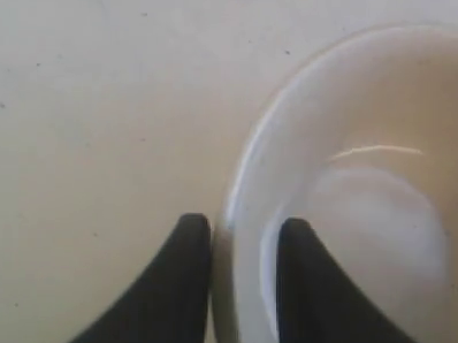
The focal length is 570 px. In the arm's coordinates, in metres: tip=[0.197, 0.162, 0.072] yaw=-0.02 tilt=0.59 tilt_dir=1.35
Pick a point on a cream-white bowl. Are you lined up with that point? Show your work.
Cream-white bowl: pixel (442, 203)
Where the gripper would land: (221, 272)
Error right in the picture ~ 0.063 m
Error up in the picture ~ 0.022 m
Picture right, in the arm's axes = (cos(yaw), sin(yaw)) = (cos(-0.02), sin(-0.02)) = (1.000, -0.020)
Picture up, in the arm's axes = (-sin(yaw), cos(yaw)) = (0.020, 1.000)
Move = error right * picture right + error up * picture up = 0.063 * (1.000, -0.020) + 0.022 * (0.020, 1.000) = (0.063, 0.021) m
Goal = tip + move = (0.197, 0.162) + (0.063, 0.021) = (0.260, 0.183) m
Distance to move = sqrt(0.063**2 + 0.021**2) = 0.066 m
Lined up (within 0.02 m)? 0.066 >= 0.02, so no
